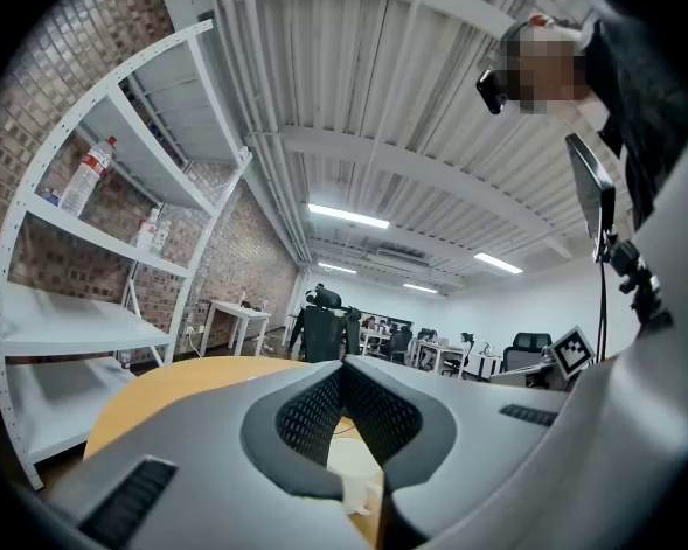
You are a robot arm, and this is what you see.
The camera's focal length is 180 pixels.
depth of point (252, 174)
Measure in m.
1.855 metres.

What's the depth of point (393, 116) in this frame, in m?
1.276 metres.

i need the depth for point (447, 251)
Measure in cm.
310.3 centimetres.

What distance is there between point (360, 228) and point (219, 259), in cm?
226.2 centimetres.

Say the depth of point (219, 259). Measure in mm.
1788 millimetres.

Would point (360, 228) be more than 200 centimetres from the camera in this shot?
Yes.

